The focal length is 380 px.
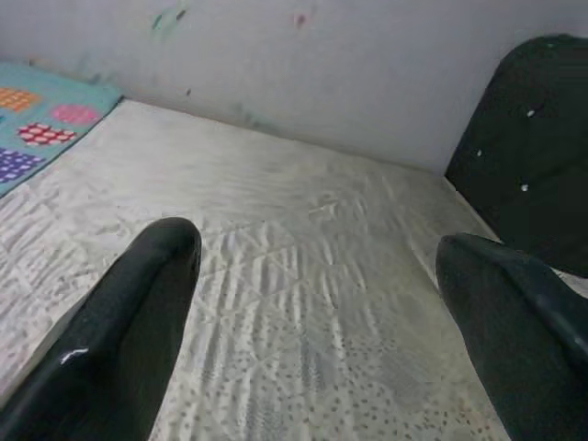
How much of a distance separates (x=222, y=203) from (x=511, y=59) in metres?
1.023

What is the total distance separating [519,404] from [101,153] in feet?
3.340

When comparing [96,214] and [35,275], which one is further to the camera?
[96,214]

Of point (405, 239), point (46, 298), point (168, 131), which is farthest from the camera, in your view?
point (168, 131)

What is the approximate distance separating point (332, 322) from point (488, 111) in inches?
38.59

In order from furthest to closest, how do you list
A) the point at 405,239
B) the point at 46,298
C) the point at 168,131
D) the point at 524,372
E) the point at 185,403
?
the point at 168,131 → the point at 405,239 → the point at 46,298 → the point at 185,403 → the point at 524,372

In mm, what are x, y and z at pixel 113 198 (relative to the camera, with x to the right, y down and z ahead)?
(-391, -45, 774)

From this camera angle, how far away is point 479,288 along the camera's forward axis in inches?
3.31

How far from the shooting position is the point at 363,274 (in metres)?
0.788

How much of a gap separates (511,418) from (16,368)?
0.548 m

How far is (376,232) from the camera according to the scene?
0.948 meters

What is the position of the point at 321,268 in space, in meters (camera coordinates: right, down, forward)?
(0.040, 0.098, 0.762)

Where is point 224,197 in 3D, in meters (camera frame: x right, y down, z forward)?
(-0.183, -0.054, 0.892)

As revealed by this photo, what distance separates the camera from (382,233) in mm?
952

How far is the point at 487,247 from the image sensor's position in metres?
0.088

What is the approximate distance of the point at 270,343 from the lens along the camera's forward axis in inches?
22.51

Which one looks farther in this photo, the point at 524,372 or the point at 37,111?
the point at 37,111

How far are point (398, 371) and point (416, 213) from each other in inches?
23.44

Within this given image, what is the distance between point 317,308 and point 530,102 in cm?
89.6

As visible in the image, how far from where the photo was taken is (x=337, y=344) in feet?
1.991

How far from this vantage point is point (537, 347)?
66mm

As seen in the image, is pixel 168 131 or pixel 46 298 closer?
pixel 46 298

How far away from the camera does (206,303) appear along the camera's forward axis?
60.2 cm
